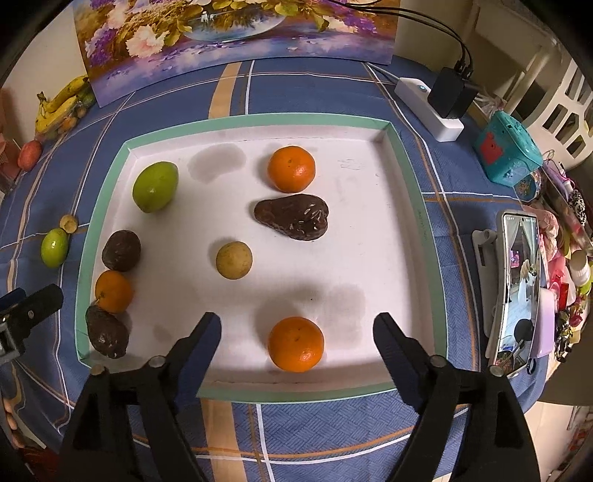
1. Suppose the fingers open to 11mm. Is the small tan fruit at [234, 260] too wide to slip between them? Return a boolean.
true
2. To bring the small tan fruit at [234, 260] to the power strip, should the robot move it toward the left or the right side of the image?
right
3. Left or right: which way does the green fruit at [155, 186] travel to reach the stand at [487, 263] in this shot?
right
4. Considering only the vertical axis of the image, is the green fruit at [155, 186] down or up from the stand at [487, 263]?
up
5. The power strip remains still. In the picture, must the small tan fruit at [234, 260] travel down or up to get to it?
up
